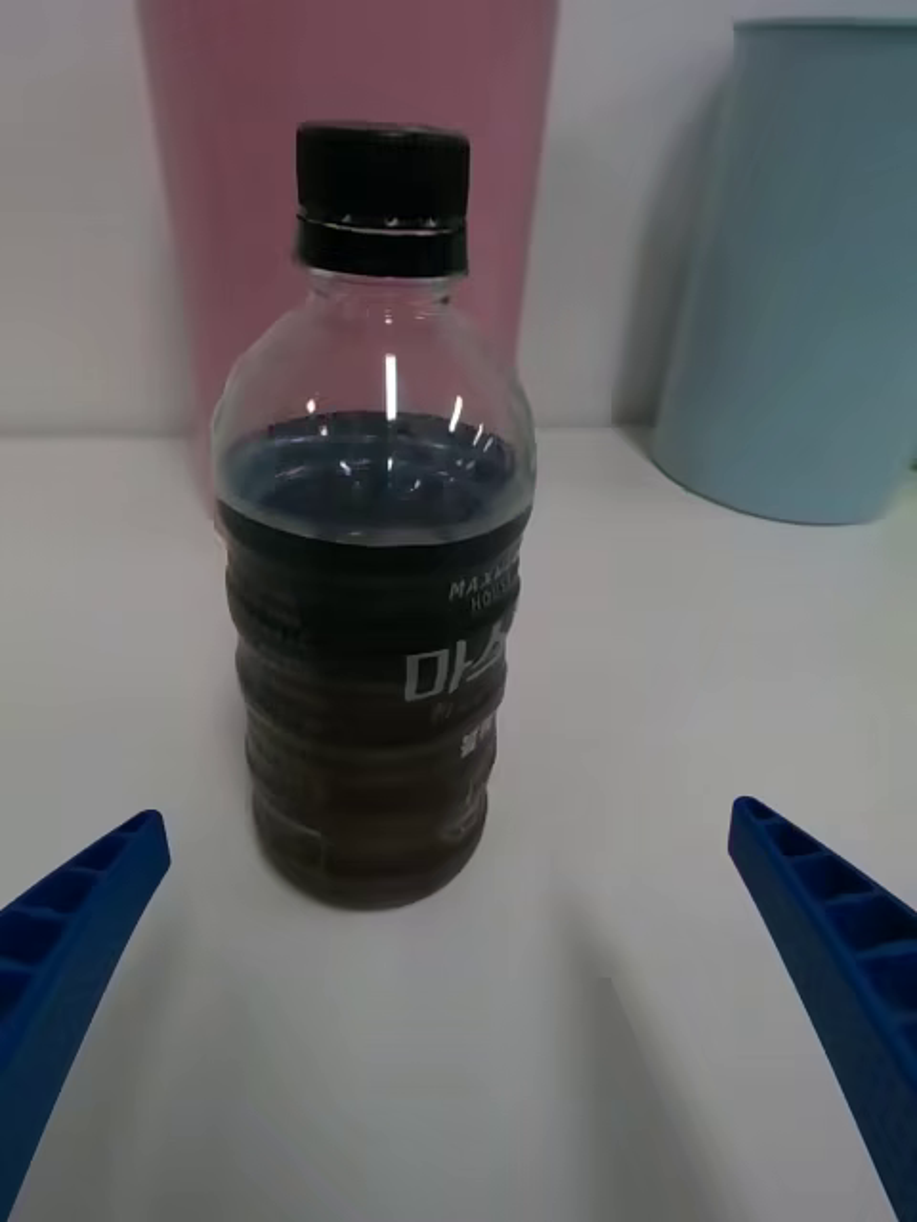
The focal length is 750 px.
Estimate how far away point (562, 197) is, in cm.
42.8
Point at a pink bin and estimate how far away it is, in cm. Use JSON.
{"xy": [234, 153], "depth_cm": 24.8}
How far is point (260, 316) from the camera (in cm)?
27.9
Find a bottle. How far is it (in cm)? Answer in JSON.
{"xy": [373, 552], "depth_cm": 13.7}
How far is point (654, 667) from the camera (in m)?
0.30
